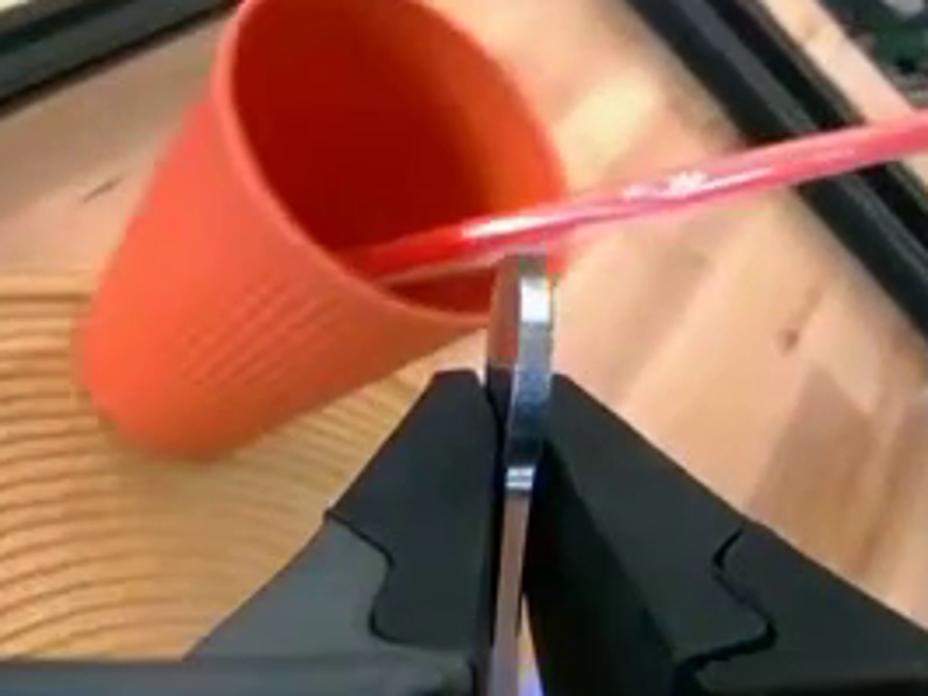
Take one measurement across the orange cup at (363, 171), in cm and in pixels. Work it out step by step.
True size ≈ 11.0 cm
Edge pixels: (223, 453), (442, 15)
Size in pixels = sqrt((442 - 223)^2 + (453 - 15)^2) = 490 px
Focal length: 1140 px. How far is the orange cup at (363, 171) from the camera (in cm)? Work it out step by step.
Distance = focal length * true size / size in pixels = 1140 * 11.0 / 490 = 25.6 cm
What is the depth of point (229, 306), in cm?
21.6
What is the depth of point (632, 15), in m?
0.518
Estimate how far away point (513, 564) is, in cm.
8.9
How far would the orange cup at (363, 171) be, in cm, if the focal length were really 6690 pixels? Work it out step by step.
Distance = focal length * true size / size in pixels = 6690 * 11.0 / 490 = 150.2 cm
